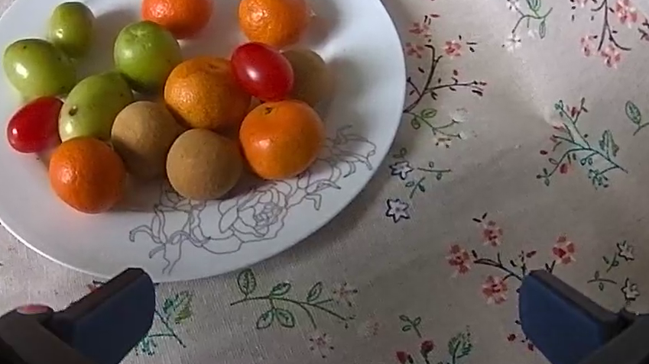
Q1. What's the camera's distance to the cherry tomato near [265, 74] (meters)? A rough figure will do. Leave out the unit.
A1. 0.21

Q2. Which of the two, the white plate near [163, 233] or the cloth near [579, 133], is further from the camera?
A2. cloth

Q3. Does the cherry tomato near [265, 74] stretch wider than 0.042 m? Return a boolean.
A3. false

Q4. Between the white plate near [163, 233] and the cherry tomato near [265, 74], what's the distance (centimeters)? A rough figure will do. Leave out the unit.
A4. 7

